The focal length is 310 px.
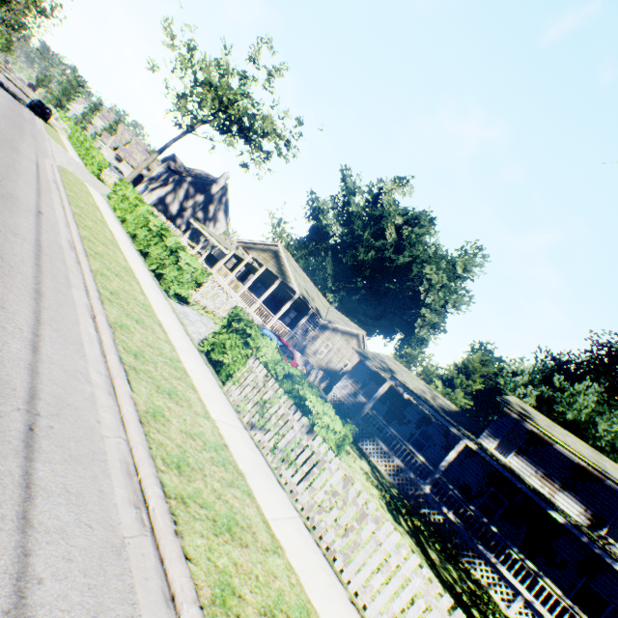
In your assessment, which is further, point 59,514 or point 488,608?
point 488,608

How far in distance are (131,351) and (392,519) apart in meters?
10.4

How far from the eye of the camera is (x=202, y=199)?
4612cm

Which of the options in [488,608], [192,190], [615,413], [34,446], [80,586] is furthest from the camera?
[192,190]

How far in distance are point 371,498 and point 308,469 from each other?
5895 mm

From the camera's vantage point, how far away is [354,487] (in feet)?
18.9

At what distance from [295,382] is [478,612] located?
9694 mm

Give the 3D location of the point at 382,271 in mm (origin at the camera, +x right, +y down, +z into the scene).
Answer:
(13940, -7016, 58312)

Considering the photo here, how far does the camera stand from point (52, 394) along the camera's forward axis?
383cm

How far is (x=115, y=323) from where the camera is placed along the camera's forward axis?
21.3 feet

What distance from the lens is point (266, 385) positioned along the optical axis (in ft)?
25.3

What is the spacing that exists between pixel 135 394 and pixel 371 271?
179ft

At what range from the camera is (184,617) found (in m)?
2.80

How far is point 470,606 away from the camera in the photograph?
31.0ft

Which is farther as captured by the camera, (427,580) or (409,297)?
(409,297)

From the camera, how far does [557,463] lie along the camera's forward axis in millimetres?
17750

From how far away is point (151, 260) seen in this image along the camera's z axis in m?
13.8

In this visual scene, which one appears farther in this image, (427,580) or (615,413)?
(615,413)

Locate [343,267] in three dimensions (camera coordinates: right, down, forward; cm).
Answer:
(695, -833, 6269)

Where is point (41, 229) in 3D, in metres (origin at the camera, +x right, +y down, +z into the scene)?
(-6.92, -2.06, 7.98)

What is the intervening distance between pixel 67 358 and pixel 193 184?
4645cm

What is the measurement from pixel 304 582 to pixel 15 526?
12.0 ft

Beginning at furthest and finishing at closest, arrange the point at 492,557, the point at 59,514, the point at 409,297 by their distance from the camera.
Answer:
1. the point at 409,297
2. the point at 492,557
3. the point at 59,514
